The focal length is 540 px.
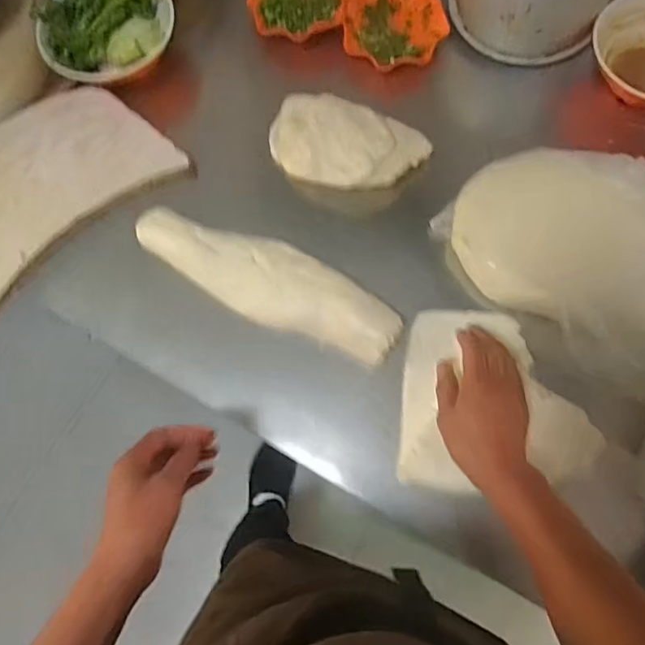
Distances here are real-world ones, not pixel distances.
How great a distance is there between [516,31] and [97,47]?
1.893 feet

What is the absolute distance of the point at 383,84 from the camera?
0.804m

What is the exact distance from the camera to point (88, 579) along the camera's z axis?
1.352 feet

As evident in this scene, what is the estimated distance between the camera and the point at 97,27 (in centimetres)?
76.2

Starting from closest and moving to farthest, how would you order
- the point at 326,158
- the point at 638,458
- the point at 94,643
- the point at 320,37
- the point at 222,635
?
the point at 94,643, the point at 222,635, the point at 638,458, the point at 326,158, the point at 320,37

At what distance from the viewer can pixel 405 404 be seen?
65.6 centimetres

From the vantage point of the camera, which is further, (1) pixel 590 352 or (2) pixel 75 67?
(2) pixel 75 67

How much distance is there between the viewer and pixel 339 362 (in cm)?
67.1

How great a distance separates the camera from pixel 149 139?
747 mm

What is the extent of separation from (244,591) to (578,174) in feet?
2.092

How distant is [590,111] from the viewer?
0.788 meters

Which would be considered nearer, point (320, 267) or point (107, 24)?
point (320, 267)

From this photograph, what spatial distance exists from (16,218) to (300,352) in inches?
17.02

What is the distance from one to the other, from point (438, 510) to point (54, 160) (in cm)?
68.3

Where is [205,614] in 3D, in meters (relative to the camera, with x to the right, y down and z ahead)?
(-0.135, 0.337, 0.631)

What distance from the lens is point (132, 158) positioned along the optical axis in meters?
0.745

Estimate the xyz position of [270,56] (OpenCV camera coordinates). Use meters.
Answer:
(-0.080, -0.409, 0.834)

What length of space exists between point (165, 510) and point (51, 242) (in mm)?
452

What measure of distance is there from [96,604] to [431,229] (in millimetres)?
545

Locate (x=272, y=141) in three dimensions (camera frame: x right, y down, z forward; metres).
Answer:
(-0.069, -0.253, 0.759)

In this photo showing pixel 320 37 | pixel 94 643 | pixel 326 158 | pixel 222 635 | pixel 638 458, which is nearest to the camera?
pixel 94 643

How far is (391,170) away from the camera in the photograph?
0.709 metres

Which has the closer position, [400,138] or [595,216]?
[595,216]
